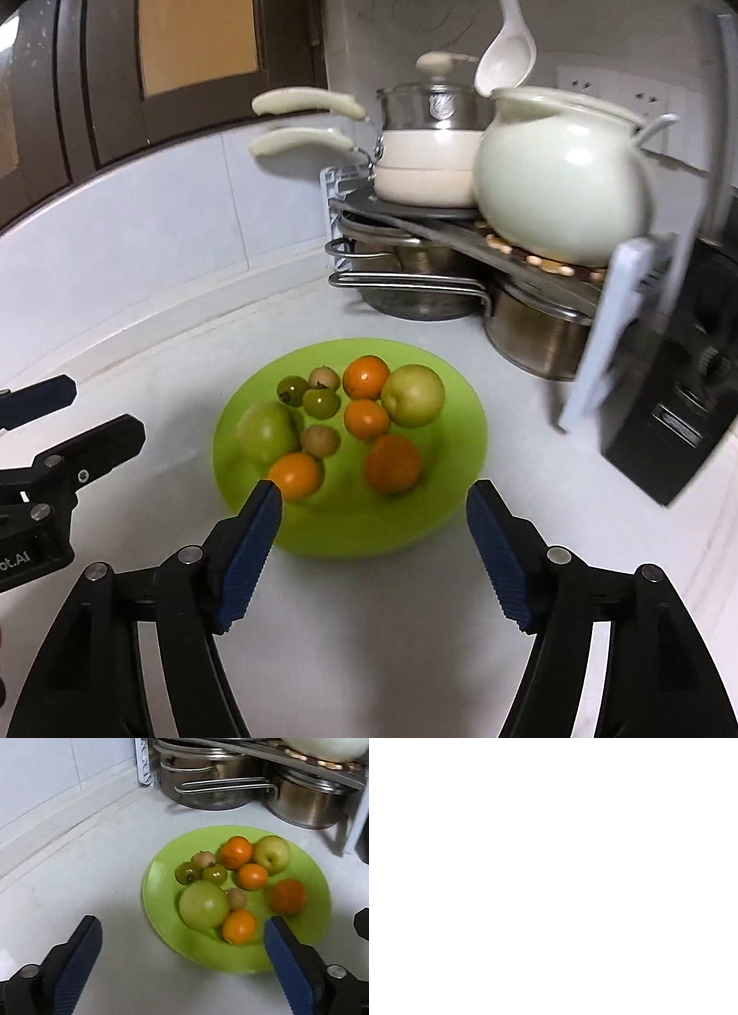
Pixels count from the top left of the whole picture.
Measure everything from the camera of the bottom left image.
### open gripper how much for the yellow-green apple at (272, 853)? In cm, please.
4.8

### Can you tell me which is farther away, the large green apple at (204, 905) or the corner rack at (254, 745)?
corner rack

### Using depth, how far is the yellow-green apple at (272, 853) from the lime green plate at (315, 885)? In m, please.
0.069

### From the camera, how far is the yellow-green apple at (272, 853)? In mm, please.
298

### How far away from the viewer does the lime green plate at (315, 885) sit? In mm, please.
290

